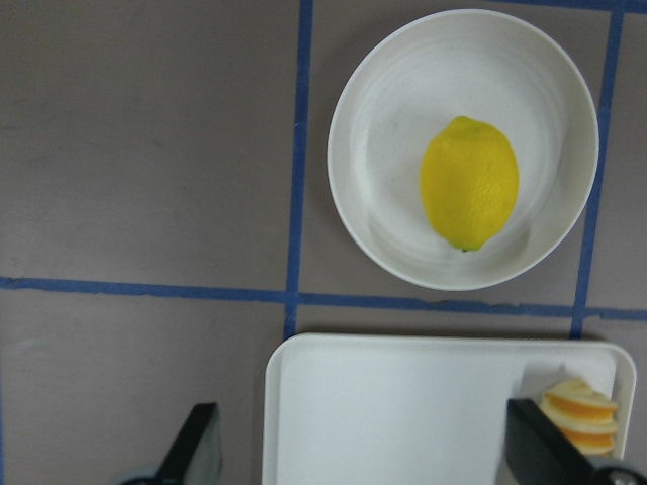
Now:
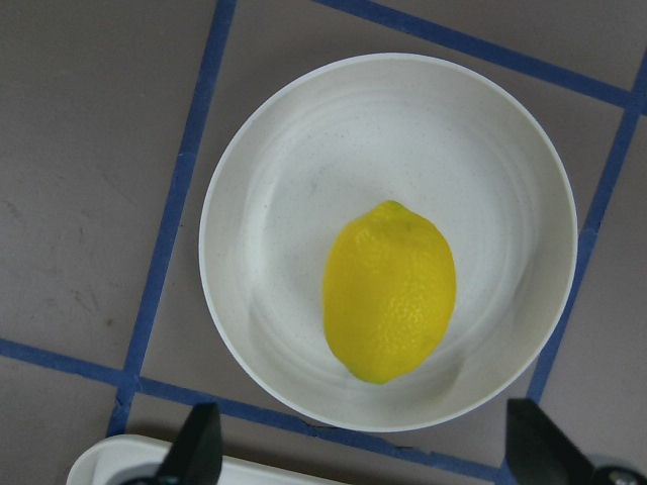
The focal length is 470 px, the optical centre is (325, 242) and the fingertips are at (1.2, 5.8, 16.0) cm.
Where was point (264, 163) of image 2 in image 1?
[357, 116]
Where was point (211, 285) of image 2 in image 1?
[342, 209]
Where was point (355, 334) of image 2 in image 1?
[456, 212]
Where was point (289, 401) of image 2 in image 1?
[413, 279]
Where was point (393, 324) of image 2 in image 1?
[482, 197]
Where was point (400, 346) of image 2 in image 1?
[489, 211]
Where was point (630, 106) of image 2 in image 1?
[615, 8]
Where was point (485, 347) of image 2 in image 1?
[544, 213]
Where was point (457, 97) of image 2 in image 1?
[487, 34]
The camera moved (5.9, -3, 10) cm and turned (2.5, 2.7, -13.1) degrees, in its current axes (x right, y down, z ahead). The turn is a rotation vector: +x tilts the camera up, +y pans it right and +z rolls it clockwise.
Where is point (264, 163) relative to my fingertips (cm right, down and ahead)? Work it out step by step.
In image 1: (357, 116)
Lens distortion: small
Corrected for the turn = (357, 116) rotated by (-2.5, -2.7, 13.1) degrees = (360, 146)
Shift in x = 360 − 264 = 96 px
Pixels from centre = 360 − 325 = 35 px
Depth = (focal length × move right − pixels from centre × move ahead) / shift = (470 × 5.9 − 35 × 10) / 96 = (2773 − 350) / 96 = 2423 / 96 = 25.2 cm
Right of the camera = (x − centre x) × depth / focal length = (264 − 325) × 25.2 / 470 = -3.3 cm
Down from the camera = (y − centre y) × depth / focal length = (163 − 242) × 25.2 / 470 = -4.2 cm
From the fingertips = (right, down, depth) − fingertips = (-3.3, -4.2, 25.2) − (1.2, 5.8, 16.0) = (-4.5, -10.0, 9.2) cm
Is that point where the fingertips would close? no
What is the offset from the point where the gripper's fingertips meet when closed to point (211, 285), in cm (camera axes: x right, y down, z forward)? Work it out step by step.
In image 1: (342, 209)
Lens distortion: small
Corrected for the turn = (342, 209) rotated by (-2.5, -2.7, 13.1) degrees = (325, 232)
Shift in x = 325 − 211 = 114 px
Pixels from centre = 325 − 325 = 0 px
Depth = (focal length × move right − pixels from centre × move ahead) / shift = (470 × 5.9 − 0 × 10) / 114 = (2773 − 0) / 114 = 2773 / 114 = 24.3 cm
Right of the camera = (x − centre x) × depth / focal length = (211 − 325) × 24.3 / 470 = -5.9 cm
Down from the camera = (y − centre y) × depth / focal length = (285 − 242) × 24.3 / 470 = 2.2 cm
From the fingertips = (right, down, depth) − fingertips = (-5.9, 2.2, 24.3) − (1.2, 5.8, 16.0) = (-7.1, -3.6, 8.3) cm
Is that point where the fingertips would close? no
